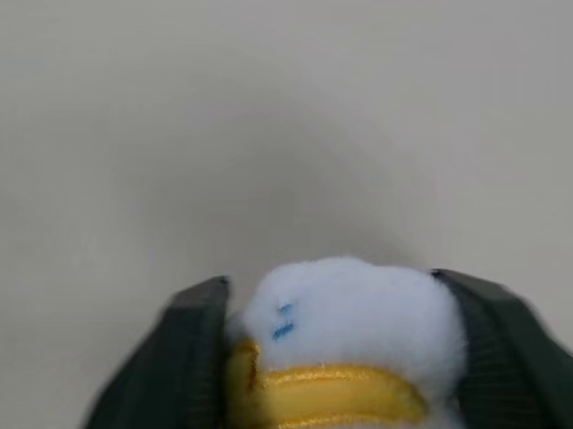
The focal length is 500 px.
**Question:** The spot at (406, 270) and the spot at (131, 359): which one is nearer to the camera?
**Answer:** The closer one is the spot at (131, 359).

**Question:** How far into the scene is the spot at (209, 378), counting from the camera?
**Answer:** Around 7.4 cm.

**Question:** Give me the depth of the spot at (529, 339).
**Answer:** 7.2 cm or so.

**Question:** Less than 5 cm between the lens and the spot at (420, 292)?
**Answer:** no

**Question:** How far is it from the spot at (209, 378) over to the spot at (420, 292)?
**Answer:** It's about 3.9 cm.

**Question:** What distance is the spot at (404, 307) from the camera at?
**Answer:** The camera is 8.2 cm from the spot at (404, 307).

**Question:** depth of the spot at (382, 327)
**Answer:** The depth is 7.9 cm.

